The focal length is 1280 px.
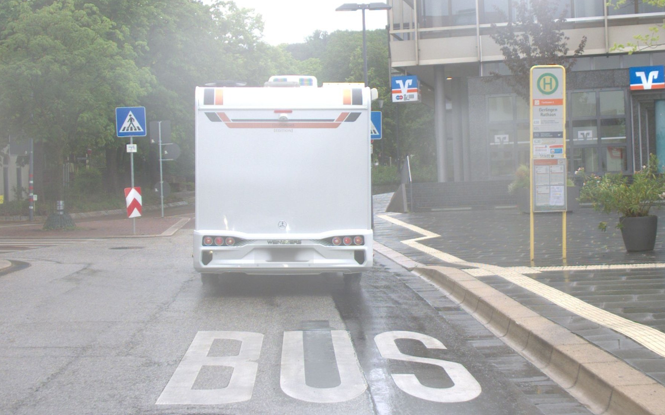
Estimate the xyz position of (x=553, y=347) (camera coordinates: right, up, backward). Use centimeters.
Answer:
(183, -115, -1058)

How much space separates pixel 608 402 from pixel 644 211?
41.6 ft

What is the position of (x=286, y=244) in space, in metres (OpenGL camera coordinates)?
(-0.56, -0.45, -15.65)

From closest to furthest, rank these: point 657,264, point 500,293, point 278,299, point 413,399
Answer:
1. point 413,399
2. point 500,293
3. point 278,299
4. point 657,264

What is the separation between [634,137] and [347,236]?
32187mm

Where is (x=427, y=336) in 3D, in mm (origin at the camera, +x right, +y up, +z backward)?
(918, -1231, -12294)

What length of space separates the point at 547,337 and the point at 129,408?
3993 millimetres

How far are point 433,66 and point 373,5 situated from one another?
19759 millimetres

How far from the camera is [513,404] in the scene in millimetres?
8811

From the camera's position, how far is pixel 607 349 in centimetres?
985

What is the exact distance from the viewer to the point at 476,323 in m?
13.5

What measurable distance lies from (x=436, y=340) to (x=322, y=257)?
3.76 metres

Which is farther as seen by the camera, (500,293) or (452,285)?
(452,285)

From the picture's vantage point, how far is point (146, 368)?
1025cm

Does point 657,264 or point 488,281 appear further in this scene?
point 657,264

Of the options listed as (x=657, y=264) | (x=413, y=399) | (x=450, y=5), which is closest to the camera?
(x=413, y=399)

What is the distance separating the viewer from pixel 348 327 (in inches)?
507

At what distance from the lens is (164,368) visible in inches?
406

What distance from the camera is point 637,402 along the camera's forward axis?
308 inches

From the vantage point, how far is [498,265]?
19.2 m

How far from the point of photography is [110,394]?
9.08 metres

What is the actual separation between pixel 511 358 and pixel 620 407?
2.70 m

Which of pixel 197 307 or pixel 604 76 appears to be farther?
pixel 604 76
